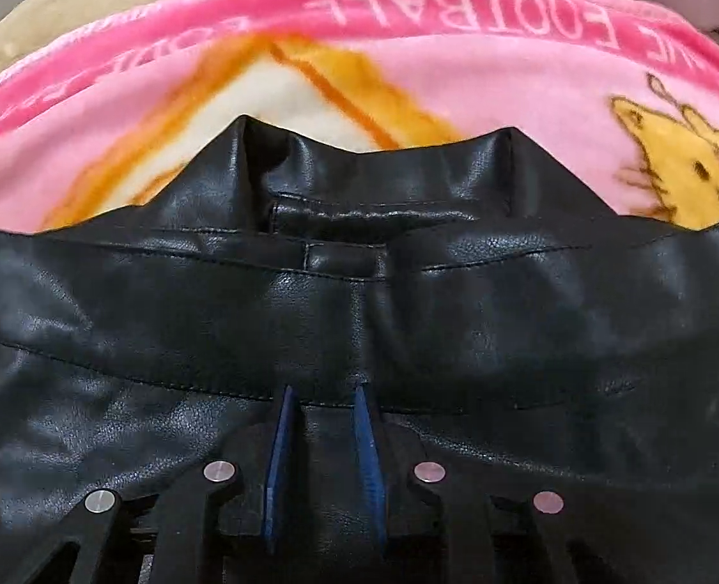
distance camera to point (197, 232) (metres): 0.117
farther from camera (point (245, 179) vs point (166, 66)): point (166, 66)
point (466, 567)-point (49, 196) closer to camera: point (466, 567)
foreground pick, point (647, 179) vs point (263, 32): point (647, 179)
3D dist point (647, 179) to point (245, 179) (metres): 0.194
